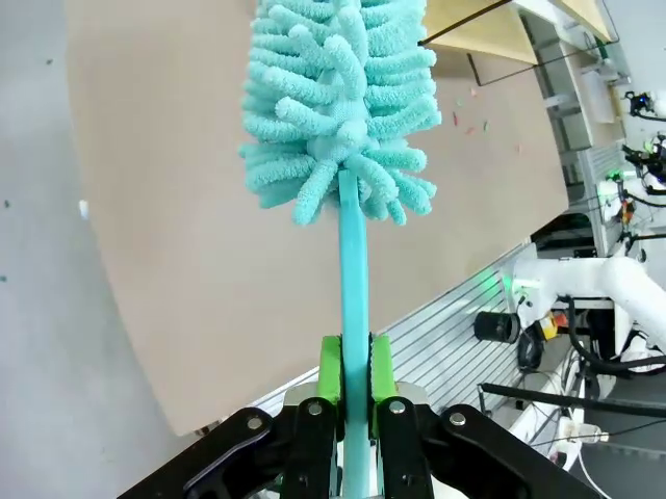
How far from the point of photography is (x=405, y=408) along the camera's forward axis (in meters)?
0.106

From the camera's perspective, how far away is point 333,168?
130 millimetres

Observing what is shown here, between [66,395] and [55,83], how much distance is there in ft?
3.670

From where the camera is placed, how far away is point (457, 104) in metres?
0.721

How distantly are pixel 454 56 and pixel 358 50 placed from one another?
76.1 centimetres

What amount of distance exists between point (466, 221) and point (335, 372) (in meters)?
0.655

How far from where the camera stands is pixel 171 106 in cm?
41.4

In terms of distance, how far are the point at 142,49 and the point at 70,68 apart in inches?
3.82

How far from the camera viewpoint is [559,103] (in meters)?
1.725

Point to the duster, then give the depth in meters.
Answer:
(338, 94), 0.121 meters

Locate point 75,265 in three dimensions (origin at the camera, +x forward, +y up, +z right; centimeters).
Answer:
(108.2, -3.5, -88.3)

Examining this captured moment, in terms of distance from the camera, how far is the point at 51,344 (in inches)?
39.91

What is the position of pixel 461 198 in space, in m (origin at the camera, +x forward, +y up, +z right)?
(0.710, 0.113, 0.252)

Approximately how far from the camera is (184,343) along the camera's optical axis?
0.421m

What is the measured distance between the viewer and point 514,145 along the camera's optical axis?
2.773 feet

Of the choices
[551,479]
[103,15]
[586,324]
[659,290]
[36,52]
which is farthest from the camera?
[586,324]

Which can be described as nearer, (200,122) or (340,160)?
(340,160)

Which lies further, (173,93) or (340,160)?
(173,93)
